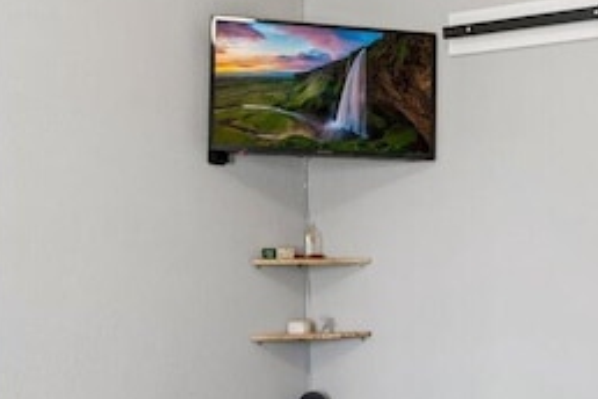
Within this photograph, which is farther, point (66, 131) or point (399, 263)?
point (399, 263)

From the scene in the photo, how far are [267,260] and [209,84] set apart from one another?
1.97 ft

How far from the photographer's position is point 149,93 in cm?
285

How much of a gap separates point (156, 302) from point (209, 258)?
0.82ft

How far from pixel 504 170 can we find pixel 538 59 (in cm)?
37

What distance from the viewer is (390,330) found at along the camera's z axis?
3.13 m

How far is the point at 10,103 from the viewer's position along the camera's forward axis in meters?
2.51

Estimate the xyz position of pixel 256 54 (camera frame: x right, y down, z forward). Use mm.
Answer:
(-120, -439, 2925)

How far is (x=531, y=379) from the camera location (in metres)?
2.79

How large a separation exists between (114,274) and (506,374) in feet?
4.02

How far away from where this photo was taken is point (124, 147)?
9.09ft

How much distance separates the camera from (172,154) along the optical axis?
2913mm

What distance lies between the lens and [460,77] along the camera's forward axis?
3.03m

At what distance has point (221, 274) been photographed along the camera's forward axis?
3055 mm

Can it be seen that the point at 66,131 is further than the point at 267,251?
No

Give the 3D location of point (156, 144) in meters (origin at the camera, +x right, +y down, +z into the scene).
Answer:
(-0.41, -0.16, 2.86)

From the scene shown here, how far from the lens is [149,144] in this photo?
9.32 ft

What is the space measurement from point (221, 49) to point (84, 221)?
662 mm

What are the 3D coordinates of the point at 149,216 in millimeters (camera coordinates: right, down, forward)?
(-429, 57, 2837)

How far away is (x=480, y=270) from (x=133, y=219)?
1.08 metres
